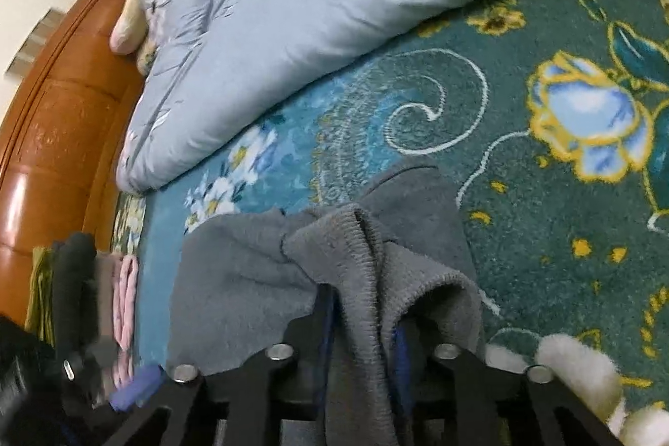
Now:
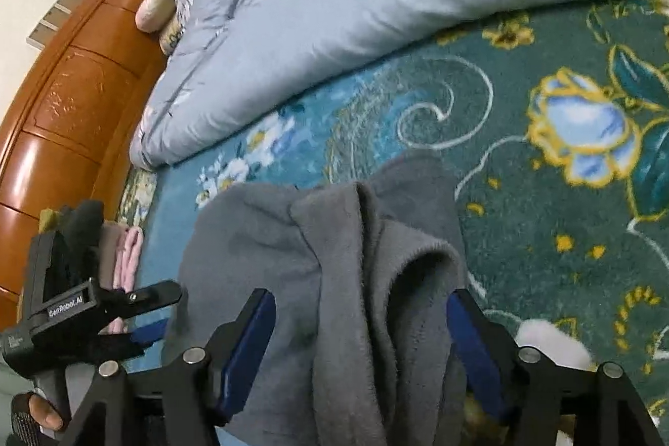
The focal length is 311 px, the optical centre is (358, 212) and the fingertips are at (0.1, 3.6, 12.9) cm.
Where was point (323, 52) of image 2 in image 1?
[299, 57]
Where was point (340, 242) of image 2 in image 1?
[343, 276]
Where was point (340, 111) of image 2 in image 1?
[323, 119]
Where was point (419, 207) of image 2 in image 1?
[421, 224]
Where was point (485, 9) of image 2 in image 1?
out of view
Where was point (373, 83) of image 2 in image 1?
[355, 86]
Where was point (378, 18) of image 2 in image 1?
[353, 15]
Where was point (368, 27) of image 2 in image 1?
[344, 26]
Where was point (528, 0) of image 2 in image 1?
out of view
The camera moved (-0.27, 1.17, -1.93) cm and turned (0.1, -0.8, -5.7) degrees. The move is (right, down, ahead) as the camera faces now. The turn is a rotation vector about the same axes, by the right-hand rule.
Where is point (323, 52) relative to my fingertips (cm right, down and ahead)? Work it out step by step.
Same point in image 1: (299, 57)
Lens distortion: too large to triangulate
Estimated depth ≈ 28.6 cm
Right of the camera ≈ -3.6 cm
Down from the camera ≈ -16.3 cm
From the fingertips = (right, down, depth) - fingertips = (-3.6, -16.3, 28.6) - (0.1, 3.6, 12.9) = (-3.7, -19.9, 15.7) cm
Between the fingers? no
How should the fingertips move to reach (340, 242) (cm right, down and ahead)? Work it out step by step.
Same point in image 1: (343, 276)
Lens distortion: small
With the camera's turn undone = (343, 276) rotated by (-0.1, 0.8, 5.7) degrees = (341, 275)
Shift in y = 275 - 242 = 33 px
Pixels from centre = 275 - 212 = 63 px
Depth = (focal length × move down - pixels from centre × move ahead) / shift = (311 × 1.17 - 63 × (-1.93)) / 33 = (363.87 - (-121.59)) / 33 = 485.46 / 33 = 14.7 cm
Right of the camera = (x - centre x) × depth / focal length = (340 - 358) × 14.7 / 311 = -0.9 cm
Down from the camera = (y - centre y) × depth / focal length = (242 - 212) × 14.7 / 311 = 1.4 cm
From the fingertips = (right, down, depth) - fingertips = (-0.9, 1.4, 14.7) - (0.1, 3.6, 12.9) = (-1.0, -2.2, 1.8) cm
Between the fingers? no
